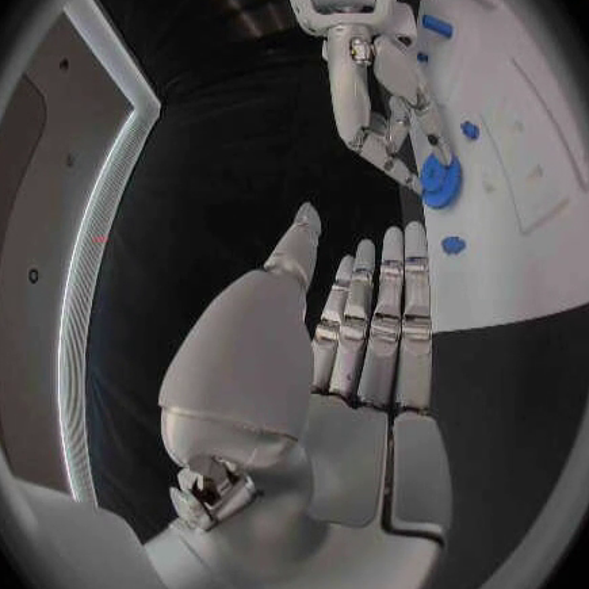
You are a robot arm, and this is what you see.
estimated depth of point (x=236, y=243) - 81 cm
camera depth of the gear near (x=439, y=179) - 18 cm
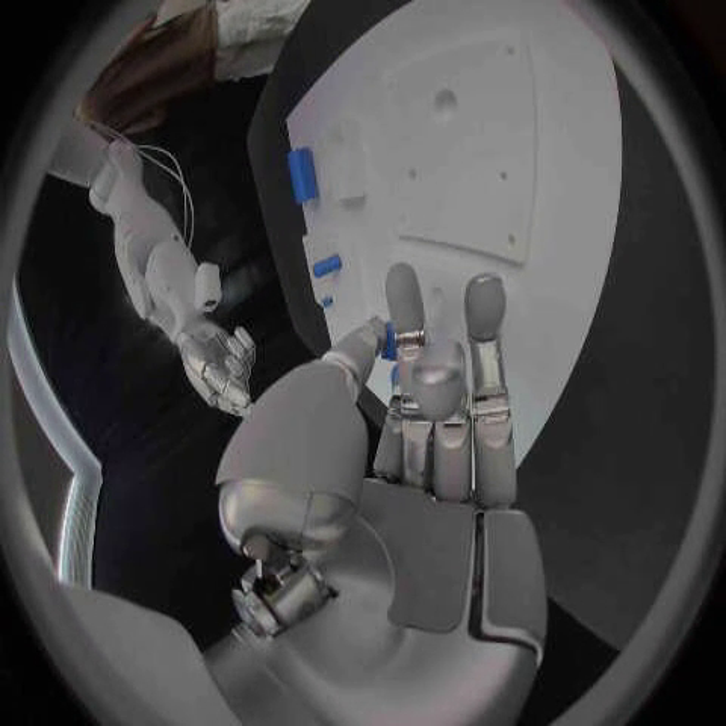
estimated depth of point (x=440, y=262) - 16 cm
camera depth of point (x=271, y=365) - 127 cm
